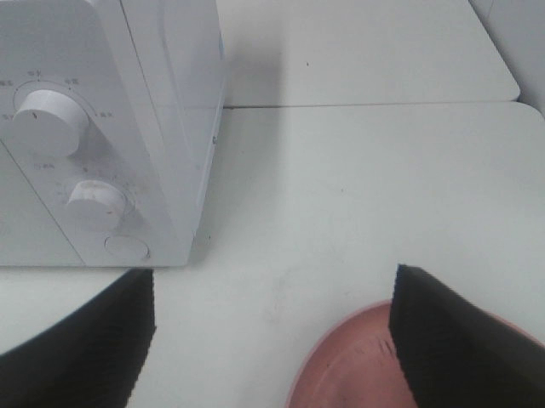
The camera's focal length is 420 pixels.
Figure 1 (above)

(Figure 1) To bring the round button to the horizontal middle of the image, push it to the right.
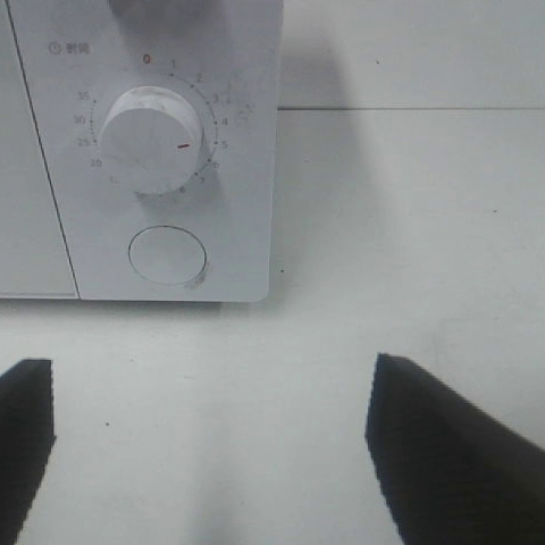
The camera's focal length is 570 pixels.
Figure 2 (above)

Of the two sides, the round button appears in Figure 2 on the left.
